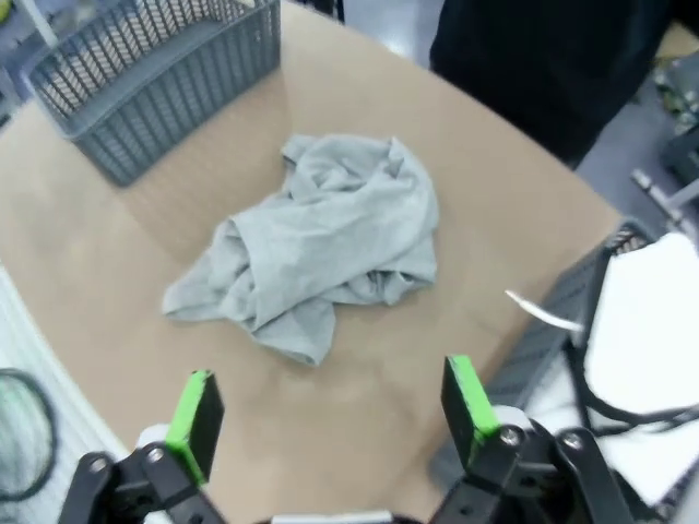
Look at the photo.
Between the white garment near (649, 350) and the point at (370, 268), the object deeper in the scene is the point at (370, 268).
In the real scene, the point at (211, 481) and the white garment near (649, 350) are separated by 0.387 m, point to point.
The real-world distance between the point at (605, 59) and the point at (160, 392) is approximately 0.672 m.
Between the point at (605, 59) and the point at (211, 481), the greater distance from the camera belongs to the point at (605, 59).
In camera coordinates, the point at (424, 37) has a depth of 1.734 m.
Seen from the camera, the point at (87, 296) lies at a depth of 0.382 m.
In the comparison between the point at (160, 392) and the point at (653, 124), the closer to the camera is the point at (160, 392).
